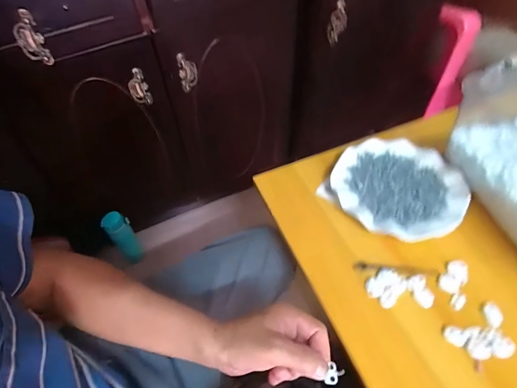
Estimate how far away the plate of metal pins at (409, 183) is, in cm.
48.2
